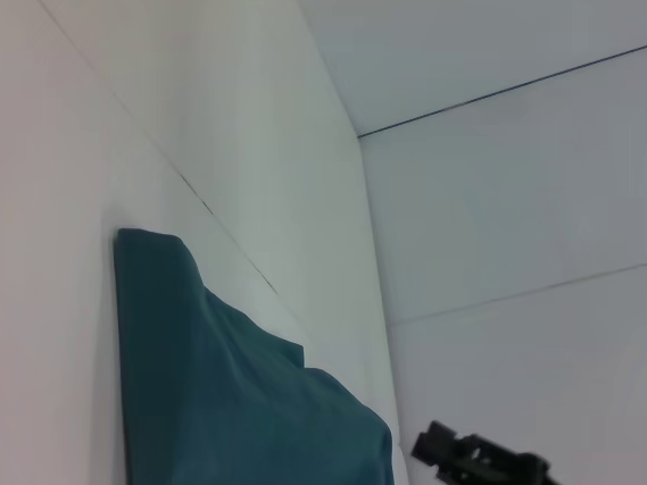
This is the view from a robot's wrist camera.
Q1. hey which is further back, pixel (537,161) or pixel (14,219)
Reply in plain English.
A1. It would be pixel (537,161).

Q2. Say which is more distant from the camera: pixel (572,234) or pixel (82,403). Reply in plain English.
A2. Pixel (572,234) is farther.

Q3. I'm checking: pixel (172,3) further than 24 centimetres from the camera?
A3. yes

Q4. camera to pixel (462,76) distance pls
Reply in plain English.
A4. Depth: 116.7 centimetres.

